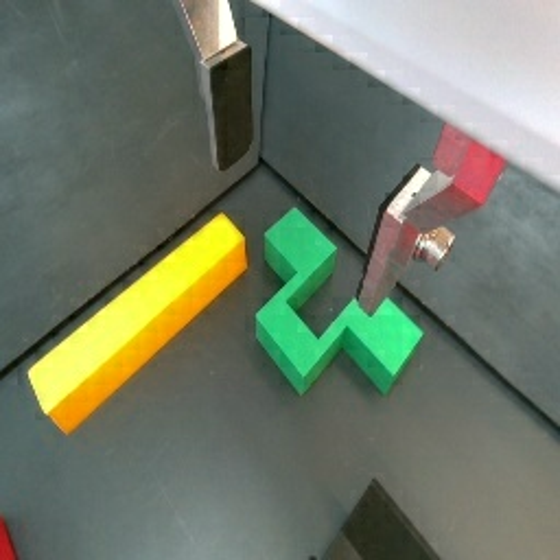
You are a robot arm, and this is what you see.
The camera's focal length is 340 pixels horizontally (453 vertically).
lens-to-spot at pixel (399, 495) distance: 10.5 inches.
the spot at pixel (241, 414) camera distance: 11.6 inches.
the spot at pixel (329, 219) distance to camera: 15.7 inches.
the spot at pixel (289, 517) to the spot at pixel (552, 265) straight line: 9.5 inches.
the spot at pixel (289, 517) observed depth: 10.2 inches.
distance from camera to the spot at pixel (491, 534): 10.0 inches.
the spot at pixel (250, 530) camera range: 10.0 inches.
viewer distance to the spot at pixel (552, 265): 9.9 inches.
